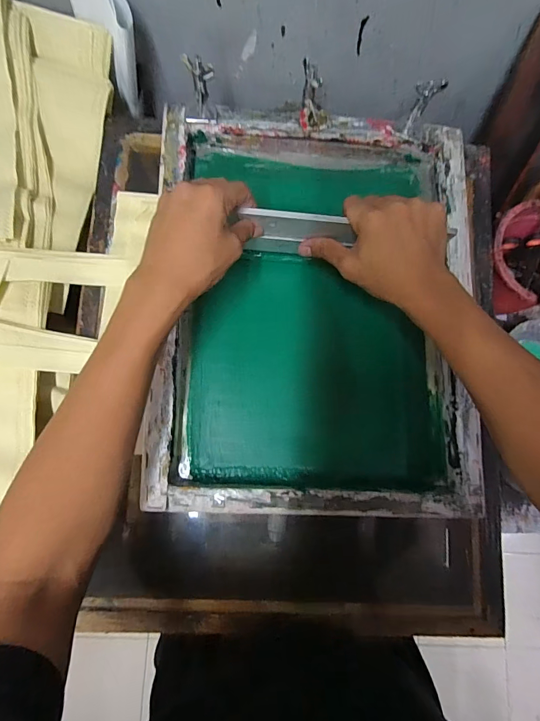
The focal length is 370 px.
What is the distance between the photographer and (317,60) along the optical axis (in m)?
0.497

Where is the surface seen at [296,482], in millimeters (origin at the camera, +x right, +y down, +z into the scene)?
(29, 134, 406)

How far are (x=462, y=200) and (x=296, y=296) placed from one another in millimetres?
225

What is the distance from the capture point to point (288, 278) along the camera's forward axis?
0.441 m

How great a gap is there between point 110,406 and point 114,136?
0.376 meters

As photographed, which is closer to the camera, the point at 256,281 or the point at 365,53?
the point at 256,281

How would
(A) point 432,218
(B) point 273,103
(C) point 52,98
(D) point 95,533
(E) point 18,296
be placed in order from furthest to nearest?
(B) point 273,103 → (C) point 52,98 → (E) point 18,296 → (A) point 432,218 → (D) point 95,533

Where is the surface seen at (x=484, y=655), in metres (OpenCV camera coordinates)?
(0.723, 0.994, 1.241)

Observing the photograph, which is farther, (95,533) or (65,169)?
(65,169)

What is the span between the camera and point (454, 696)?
1.205 metres

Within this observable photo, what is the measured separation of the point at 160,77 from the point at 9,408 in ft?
1.595

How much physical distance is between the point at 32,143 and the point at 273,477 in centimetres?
48.7

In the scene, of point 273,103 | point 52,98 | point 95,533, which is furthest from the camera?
point 273,103

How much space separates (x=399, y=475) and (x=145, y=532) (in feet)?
1.191

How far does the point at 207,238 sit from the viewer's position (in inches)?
11.73

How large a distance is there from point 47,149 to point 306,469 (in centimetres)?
49.8

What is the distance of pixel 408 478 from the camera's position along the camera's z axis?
41.4 centimetres

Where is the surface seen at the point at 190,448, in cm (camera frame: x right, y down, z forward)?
(-8.8, 9.6, 40.4)

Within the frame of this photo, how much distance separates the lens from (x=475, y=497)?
0.385 m

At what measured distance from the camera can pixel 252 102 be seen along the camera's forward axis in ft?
1.866

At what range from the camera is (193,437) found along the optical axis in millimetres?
406

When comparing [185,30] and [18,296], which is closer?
[18,296]

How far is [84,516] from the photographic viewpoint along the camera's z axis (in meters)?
0.261
